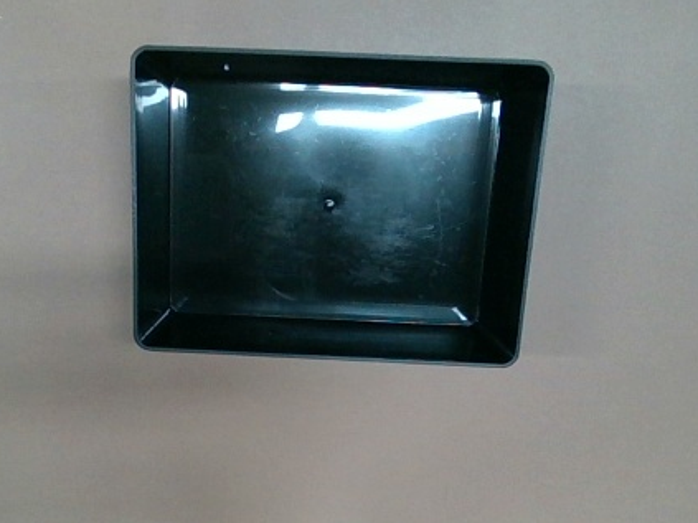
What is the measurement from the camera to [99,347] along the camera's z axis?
62.3cm

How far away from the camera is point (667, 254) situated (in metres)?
0.64

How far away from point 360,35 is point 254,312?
27.4cm

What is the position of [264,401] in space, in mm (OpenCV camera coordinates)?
(-86, 144, 640)

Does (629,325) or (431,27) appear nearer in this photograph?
(431,27)

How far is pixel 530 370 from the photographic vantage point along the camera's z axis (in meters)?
0.65

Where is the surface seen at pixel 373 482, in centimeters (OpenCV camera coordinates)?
(2.6, 23.2, 65.9)

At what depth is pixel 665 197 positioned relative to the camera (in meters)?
0.63

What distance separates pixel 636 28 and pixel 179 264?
1.530 ft

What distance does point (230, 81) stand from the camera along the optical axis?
0.59 m

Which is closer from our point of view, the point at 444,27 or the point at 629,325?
the point at 444,27

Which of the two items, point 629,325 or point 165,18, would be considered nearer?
point 165,18

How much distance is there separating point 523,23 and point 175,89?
12.52 inches

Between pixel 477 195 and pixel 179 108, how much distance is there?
290 mm

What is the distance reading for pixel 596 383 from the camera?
2.145 feet

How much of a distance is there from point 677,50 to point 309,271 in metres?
0.38

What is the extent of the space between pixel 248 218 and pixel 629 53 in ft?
1.22

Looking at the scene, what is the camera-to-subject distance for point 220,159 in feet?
1.98

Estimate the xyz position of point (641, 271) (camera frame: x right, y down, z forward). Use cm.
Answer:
(27.8, 1.1, 63.9)

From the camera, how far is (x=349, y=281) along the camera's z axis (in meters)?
0.63

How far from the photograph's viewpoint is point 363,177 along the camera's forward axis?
2.008ft
